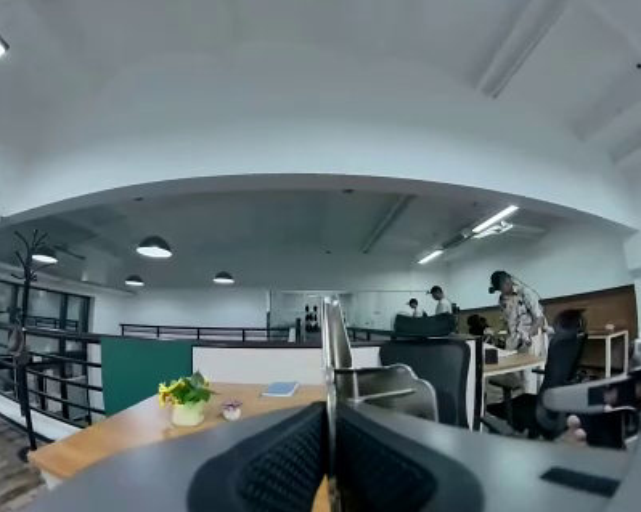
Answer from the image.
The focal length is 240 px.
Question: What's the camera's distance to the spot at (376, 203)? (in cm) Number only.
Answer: 453.9

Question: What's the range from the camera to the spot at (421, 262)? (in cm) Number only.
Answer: 540.9

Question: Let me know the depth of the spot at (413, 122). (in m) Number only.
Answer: 1.875

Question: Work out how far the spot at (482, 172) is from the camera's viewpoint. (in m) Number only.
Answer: 1.767

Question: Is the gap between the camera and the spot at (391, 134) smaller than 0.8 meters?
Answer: no

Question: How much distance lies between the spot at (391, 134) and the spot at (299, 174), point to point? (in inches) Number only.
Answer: 32.8

